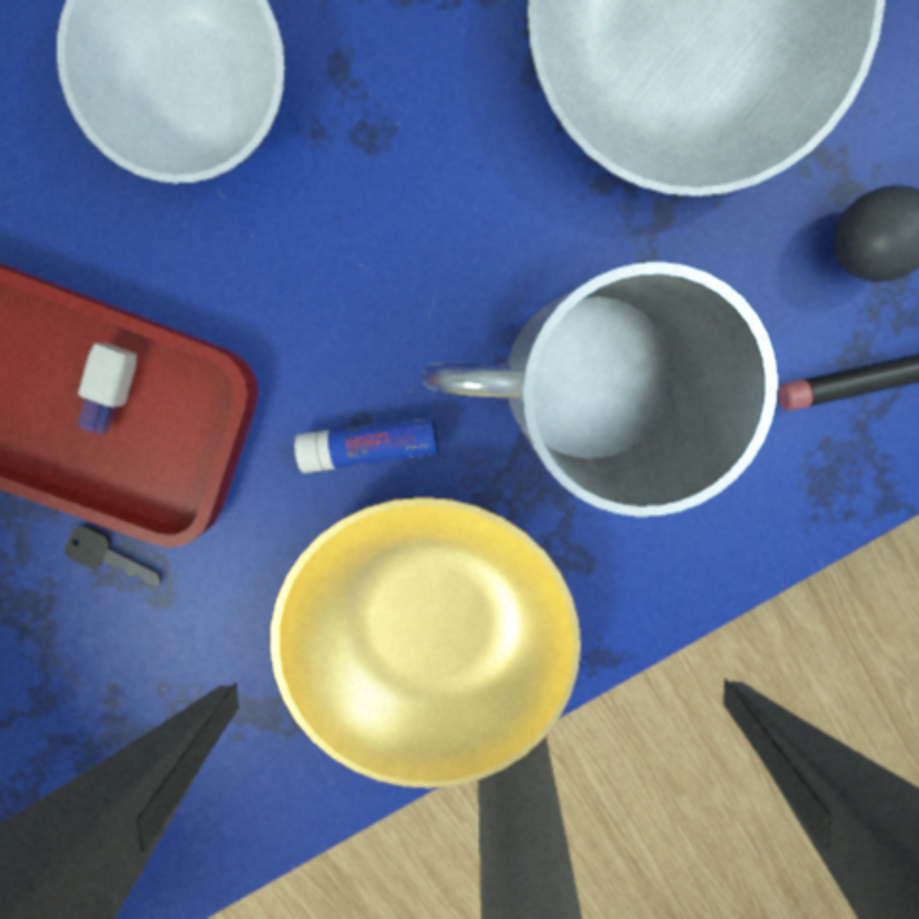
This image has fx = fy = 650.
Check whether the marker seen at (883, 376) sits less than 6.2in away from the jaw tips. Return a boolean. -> false
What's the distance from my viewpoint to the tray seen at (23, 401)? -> As far as I can tell, the tray seen at (23, 401) is 12in from the camera.
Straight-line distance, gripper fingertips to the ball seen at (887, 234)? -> Right now, the ball seen at (887, 234) is 10in from the gripper tips.
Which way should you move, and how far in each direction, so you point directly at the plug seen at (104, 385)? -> To center the plug seen at (104, 385) on the tool axis, the gripper moves 7in to the left and 2in up.
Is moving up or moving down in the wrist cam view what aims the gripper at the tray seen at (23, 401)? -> In the wrist camera frame, the gripper points at the tray seen at (23, 401) by going up.
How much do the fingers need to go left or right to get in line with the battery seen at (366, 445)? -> The sideways correction needed to align the end effector with the battery seen at (366, 445) is 2in to the left.
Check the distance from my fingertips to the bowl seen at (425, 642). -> The separation between the fingertips and the bowl seen at (425, 642) measures 9in.
